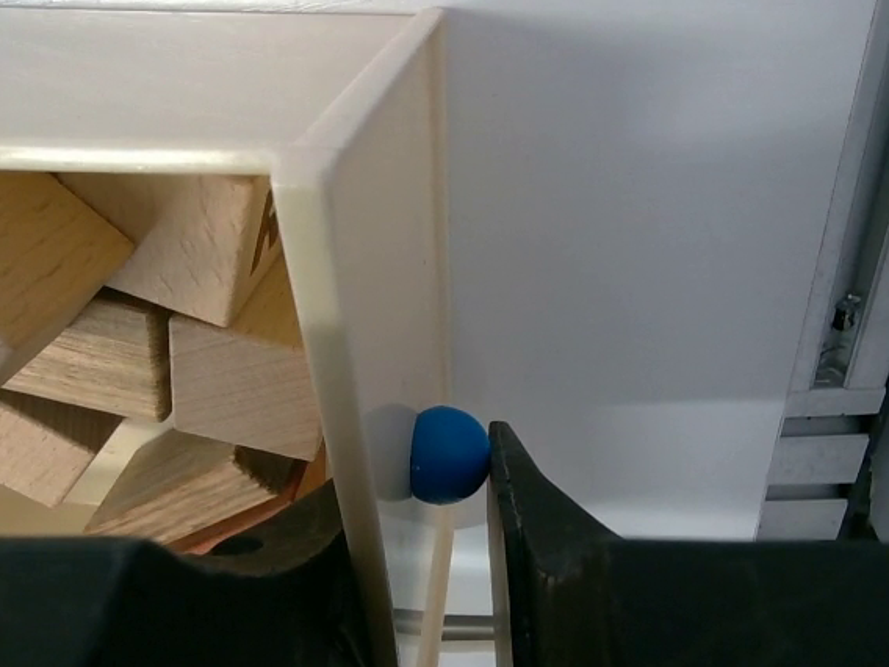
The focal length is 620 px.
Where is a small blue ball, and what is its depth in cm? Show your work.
Position in the image: (451, 450)
Opposite edges: (449, 407), (449, 503)
Size in pixels = 503 − 407 = 96 px
True size ≈ 1.9 cm
Depth = focal length × true size ÷ size in pixels = 620 × 1.9 ÷ 96 = 12.3 cm
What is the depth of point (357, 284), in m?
0.068
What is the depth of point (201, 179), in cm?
10.2
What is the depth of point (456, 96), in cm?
11.5
